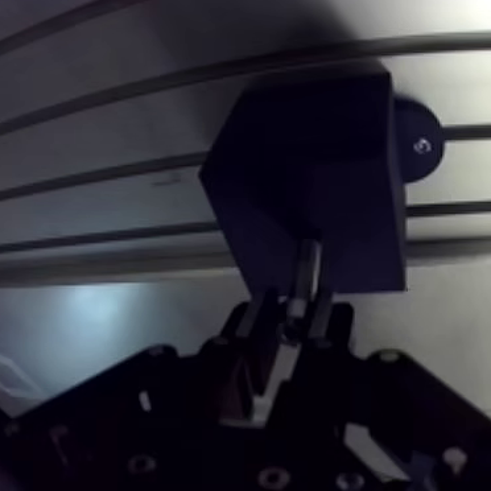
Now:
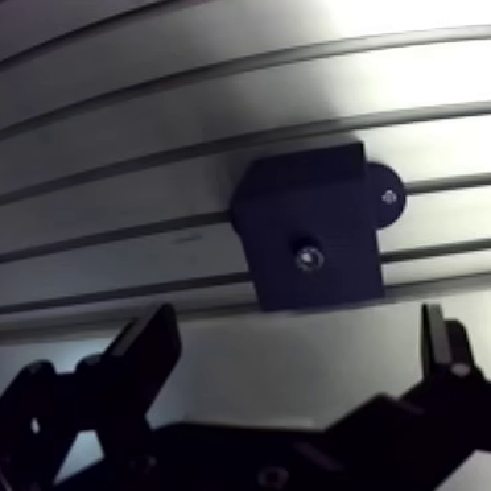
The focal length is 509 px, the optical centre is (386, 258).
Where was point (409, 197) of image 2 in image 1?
[449, 143]
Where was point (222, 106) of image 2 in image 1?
[197, 25]
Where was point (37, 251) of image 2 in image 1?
[8, 193]
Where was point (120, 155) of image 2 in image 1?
[80, 89]
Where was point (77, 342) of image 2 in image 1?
[60, 288]
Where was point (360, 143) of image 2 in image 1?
[386, 74]
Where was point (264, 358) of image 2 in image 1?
hidden
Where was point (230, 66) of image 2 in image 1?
out of view
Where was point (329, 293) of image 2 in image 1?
[332, 281]
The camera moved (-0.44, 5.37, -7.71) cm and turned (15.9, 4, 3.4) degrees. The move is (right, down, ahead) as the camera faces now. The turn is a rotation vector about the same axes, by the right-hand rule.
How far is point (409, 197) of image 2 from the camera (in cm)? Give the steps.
In image 1: (449, 143)
Lens distortion: small
Corrected for the turn = (449, 143) rotated by (-15.9, -4, -3.4) degrees = (409, 284)
Parallax in y = 284 − 197 = 87 px
Pixels from centre = 284 − 258 = 26 px
Depth = (focal length × move down − pixels from centre × move ahead) ÷ parallax = (509 × 5.37 − 26 × (-7.71)) ÷ 87 = (2733.33 − (-200.46)) ÷ 87 = 2933.79 ÷ 87 = 33.7 cm
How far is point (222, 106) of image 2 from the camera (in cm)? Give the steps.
In image 1: (197, 25)
Lens distortion: too large to triangulate
Estimated depth ≈ 30.1 cm
